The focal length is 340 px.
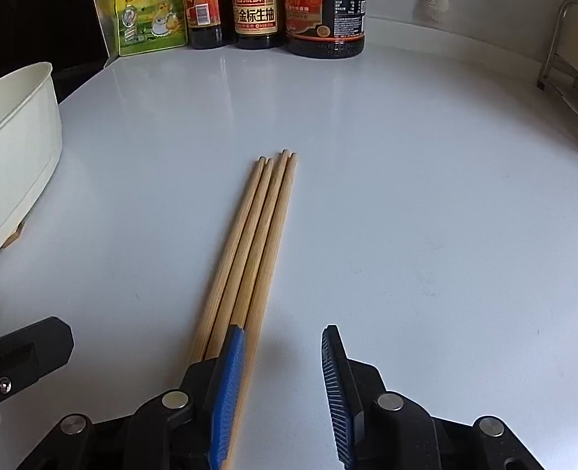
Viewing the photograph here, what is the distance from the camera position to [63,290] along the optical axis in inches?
6.38

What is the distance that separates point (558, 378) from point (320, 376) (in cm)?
12.8

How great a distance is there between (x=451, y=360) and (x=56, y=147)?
1.029 ft

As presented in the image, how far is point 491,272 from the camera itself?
0.17 metres

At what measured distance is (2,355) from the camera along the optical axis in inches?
2.80

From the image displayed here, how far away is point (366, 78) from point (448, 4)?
201mm

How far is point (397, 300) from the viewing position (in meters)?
0.16

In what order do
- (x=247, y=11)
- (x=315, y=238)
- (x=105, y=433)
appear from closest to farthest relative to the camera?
(x=105, y=433) → (x=315, y=238) → (x=247, y=11)

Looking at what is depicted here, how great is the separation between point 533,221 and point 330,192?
0.15m

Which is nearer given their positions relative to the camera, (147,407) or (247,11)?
(147,407)

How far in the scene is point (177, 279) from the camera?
0.546 feet

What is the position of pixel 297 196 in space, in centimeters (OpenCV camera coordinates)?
(0.5, -2.3, 20.4)

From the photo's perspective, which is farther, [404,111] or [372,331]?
[404,111]

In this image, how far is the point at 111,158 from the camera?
24.4cm

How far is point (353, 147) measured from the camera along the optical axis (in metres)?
0.24

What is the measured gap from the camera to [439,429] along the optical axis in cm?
6.9

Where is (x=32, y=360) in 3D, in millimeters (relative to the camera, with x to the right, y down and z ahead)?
(-85, 40, 81)
